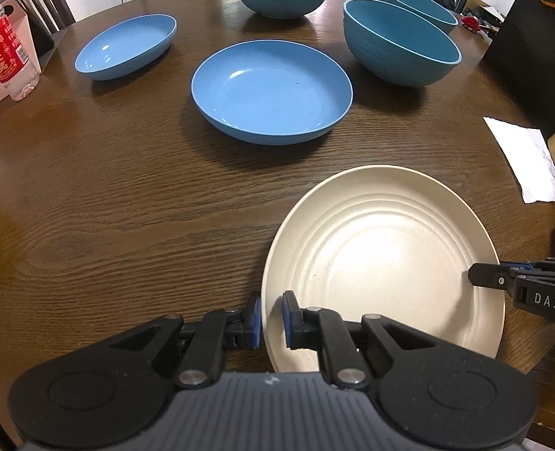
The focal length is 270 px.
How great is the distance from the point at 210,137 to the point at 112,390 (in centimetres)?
21.9

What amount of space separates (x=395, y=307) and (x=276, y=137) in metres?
0.153

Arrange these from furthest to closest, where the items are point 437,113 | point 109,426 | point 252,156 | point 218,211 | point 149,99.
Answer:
point 437,113
point 149,99
point 252,156
point 218,211
point 109,426

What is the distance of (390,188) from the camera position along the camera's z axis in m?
0.195

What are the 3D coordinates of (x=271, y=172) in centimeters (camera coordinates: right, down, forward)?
(-0.5, -4.3, 21.9)

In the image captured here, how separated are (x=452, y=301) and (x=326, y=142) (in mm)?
175

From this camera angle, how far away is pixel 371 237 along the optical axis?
19.1 centimetres

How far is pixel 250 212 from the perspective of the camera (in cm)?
20.5

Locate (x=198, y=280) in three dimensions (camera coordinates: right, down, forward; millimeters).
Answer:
(-56, 38, 183)

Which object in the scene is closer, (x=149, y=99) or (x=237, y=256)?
(x=237, y=256)

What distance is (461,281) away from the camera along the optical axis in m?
0.185

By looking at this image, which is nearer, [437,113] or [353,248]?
[353,248]

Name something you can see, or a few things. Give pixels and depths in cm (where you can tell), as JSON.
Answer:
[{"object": "red label", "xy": [9, 54]}, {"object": "brown wooden table", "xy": [129, 206], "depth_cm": 20.0}, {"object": "cream ridged plate", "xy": [383, 257], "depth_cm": 18.8}]

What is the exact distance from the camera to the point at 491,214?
0.224 meters

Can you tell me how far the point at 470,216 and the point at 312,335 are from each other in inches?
6.92

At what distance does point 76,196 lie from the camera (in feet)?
0.658

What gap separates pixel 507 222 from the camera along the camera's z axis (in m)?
0.223

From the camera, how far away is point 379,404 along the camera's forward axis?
0.048m
